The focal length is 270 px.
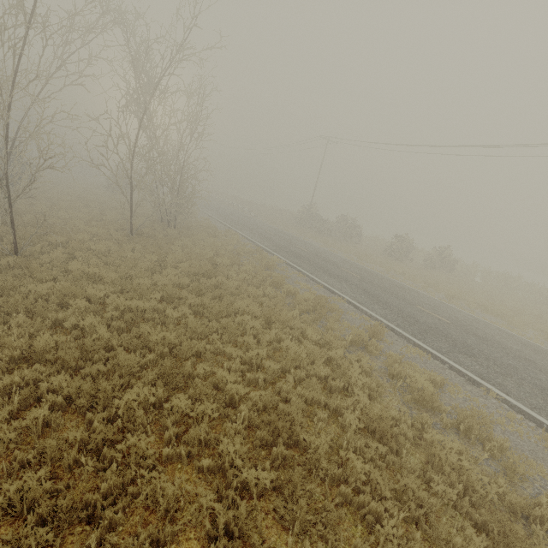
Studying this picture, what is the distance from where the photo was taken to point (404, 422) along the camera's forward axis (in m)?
6.51

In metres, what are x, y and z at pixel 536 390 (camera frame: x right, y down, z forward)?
(8.37, 3.70, 8.73)

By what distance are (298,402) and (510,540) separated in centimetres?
406

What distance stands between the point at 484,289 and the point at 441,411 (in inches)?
817

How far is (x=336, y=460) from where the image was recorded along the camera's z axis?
5074 mm

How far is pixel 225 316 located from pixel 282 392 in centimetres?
414

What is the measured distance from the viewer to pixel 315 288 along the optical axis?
14.6 metres

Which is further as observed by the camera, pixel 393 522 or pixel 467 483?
pixel 467 483

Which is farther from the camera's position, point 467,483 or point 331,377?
point 331,377

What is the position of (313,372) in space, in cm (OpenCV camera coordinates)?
(111, 274, 767)

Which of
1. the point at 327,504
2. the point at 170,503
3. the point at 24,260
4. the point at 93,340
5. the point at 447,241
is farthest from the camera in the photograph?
the point at 447,241

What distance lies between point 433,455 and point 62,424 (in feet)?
24.0

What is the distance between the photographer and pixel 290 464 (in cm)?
514

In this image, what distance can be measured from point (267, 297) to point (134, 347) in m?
6.18

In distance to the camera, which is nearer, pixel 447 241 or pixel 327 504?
pixel 327 504

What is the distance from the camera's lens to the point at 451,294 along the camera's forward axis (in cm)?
1817

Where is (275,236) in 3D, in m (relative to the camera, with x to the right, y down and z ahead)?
(0.12, -3.53, 26.00)

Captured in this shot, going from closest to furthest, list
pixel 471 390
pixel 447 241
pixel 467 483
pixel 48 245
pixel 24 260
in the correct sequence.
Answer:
1. pixel 467 483
2. pixel 471 390
3. pixel 24 260
4. pixel 48 245
5. pixel 447 241

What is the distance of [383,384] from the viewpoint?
7672 millimetres

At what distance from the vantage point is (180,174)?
20422mm

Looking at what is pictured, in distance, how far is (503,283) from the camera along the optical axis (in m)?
24.4

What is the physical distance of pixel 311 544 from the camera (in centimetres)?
403
